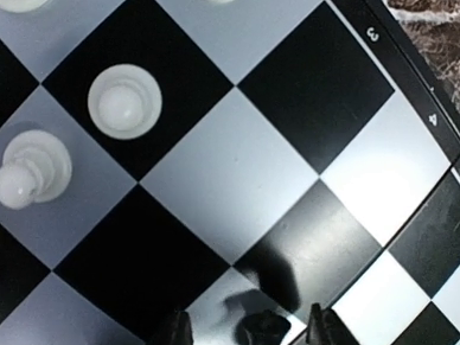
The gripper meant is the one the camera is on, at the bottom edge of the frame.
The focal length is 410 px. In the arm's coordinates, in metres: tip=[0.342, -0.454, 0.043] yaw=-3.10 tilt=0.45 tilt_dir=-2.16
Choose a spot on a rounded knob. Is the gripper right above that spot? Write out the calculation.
Rounded knob: pixel (16, 185)
Where the gripper would land: (245, 318)
Gap right in the image ≈ -0.045 m
Gap up in the image ≈ 0.045 m
Image right, in the arm's axes = (cos(yaw), sin(yaw)) = (cos(-3.10), sin(-3.10)) = (-0.999, -0.042)
Image up, in the arm's axes = (-sin(yaw), cos(yaw)) = (0.042, -0.999)
Move = gap right · image right + gap up · image up = -0.045 · (-0.999, -0.042) + 0.045 · (0.042, -0.999) = (0.047, -0.043) m
Target = tip + move = (0.342, -0.454) + (0.047, -0.043) = (0.389, -0.497) m
Distance to move = √(0.047² + (-0.043)²) = 0.064 m
Lined up (within 0.02 m)? 0.064 ≥ 0.02, so no
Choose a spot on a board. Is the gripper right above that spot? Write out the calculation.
Board: pixel (307, 171)
Where the gripper would land: (245, 318)
Gap right in the image ≈ 0.018 m
Gap up in the image ≈ 0.039 m
Image right, in the arm's axes = (cos(yaw), sin(yaw)) = (cos(-3.10), sin(-3.10)) = (-0.999, -0.042)
Image up, in the arm's axes = (-sin(yaw), cos(yaw)) = (0.042, -0.999)
Move = gap right · image right + gap up · image up = 0.018 · (-0.999, -0.042) + 0.039 · (0.042, -0.999) = (-0.016, -0.040) m
Target = tip + move = (0.342, -0.454) + (-0.016, -0.040) = (0.326, -0.494) m
Distance to move = √((-0.016)² + (-0.040)²) = 0.043 m
Lined up (within 0.02 m)? 0.043 ≥ 0.02, so no
